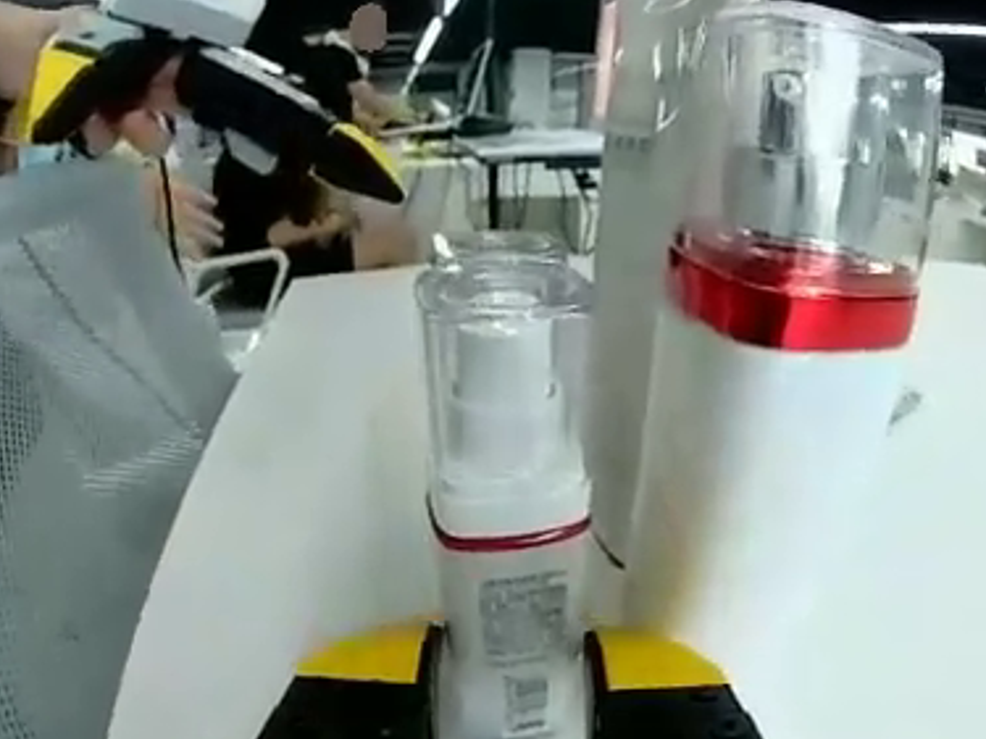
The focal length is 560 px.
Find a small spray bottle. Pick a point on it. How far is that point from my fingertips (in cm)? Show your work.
Where the fingertips would meet: pixel (569, 596), depth ~ 12.8 cm
Small spray bottle: pixel (506, 477), depth ~ 8.9 cm
Forward = object depth - fingertip depth = 8.9 - 12.8 = -3.9 cm
Right of the fingertips ~ -1.4 cm
Down from the fingertips ~ -3.8 cm
Straight-line distance = sqrt(forward**2 + right**2 + down**2) = sqrt((-3.9)**2 + (-1.4)**2 + (-3.8)**2) = 5.6 cm
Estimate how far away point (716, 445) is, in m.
0.082
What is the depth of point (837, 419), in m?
0.075
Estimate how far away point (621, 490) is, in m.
0.144
